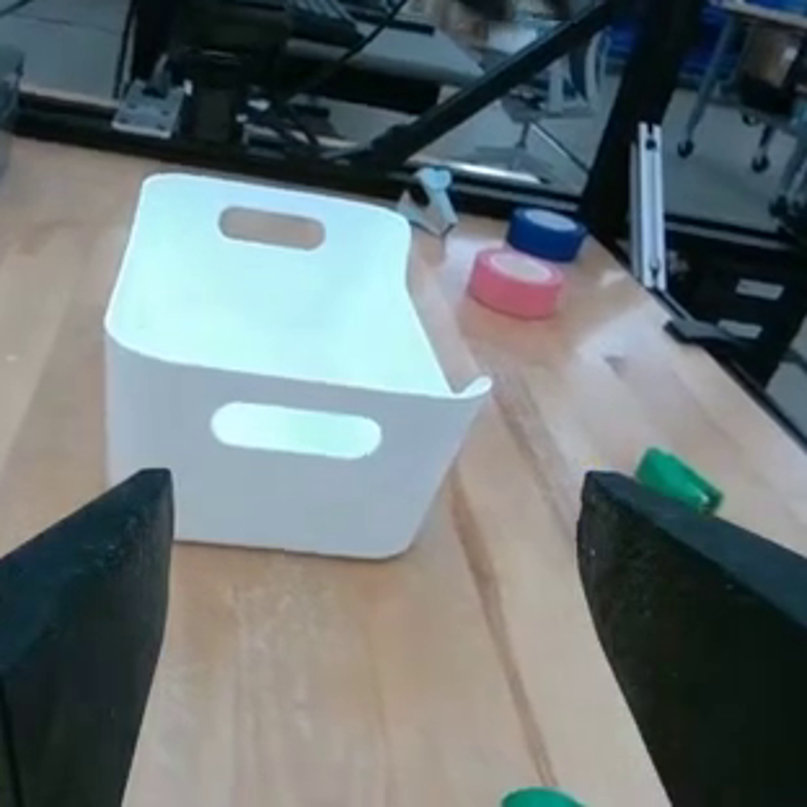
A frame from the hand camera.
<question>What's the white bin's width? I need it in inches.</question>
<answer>Close to 5.0 inches.</answer>
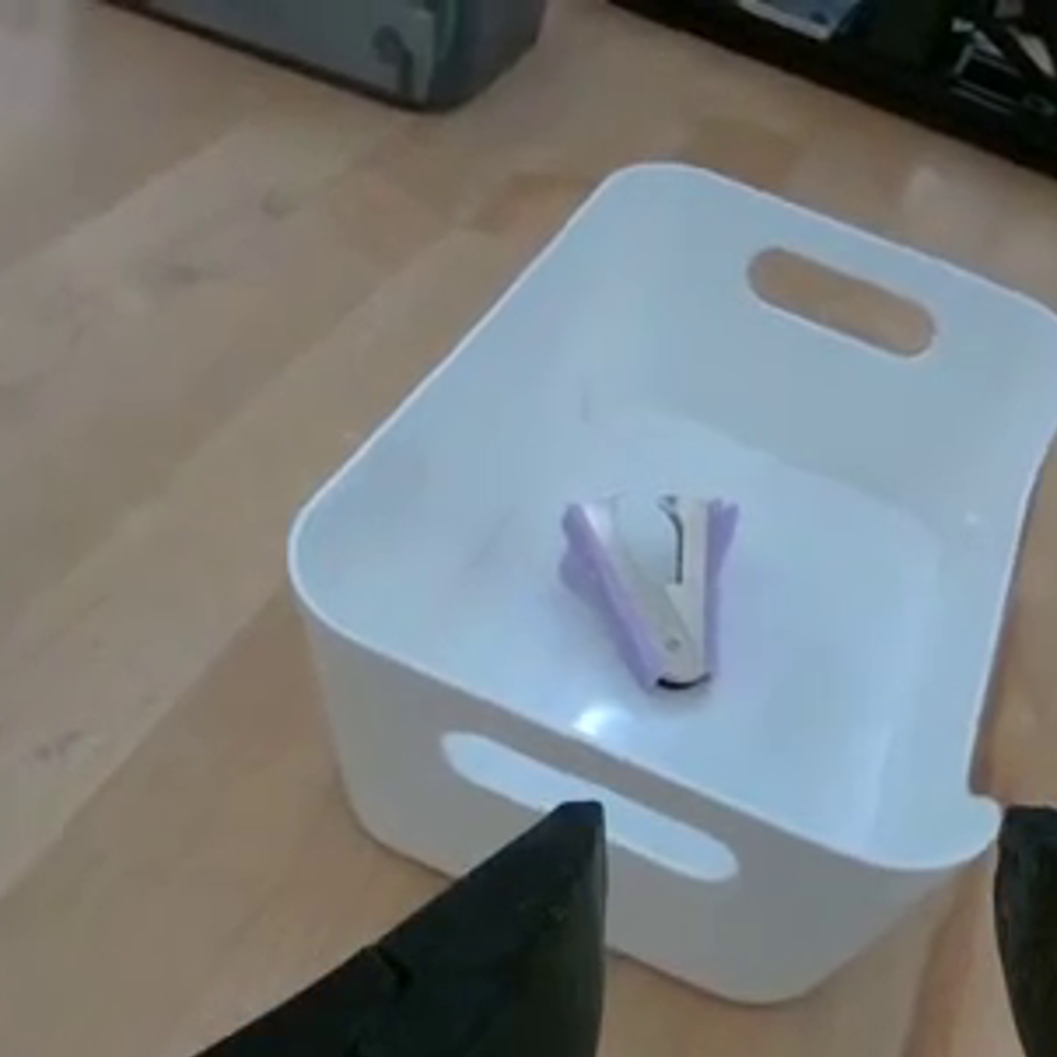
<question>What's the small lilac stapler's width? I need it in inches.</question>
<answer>Close to 1.6 inches.</answer>
